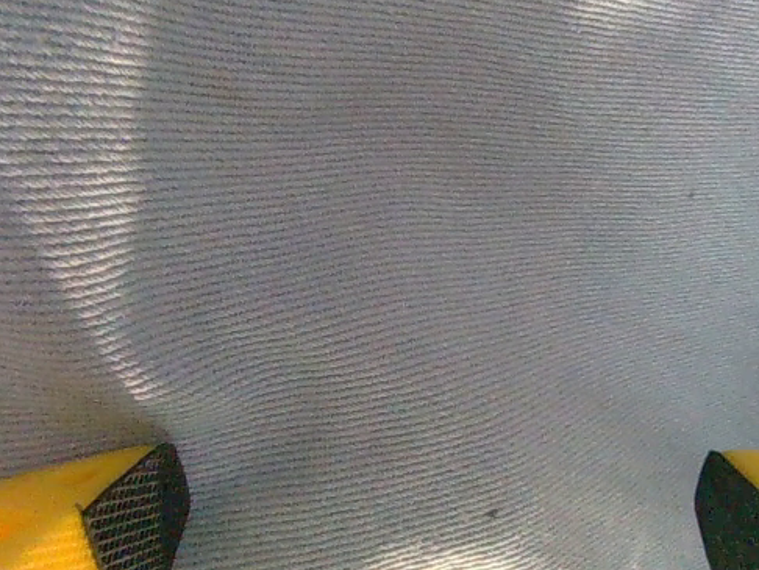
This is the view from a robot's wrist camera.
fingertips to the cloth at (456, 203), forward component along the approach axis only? 1.9 inches
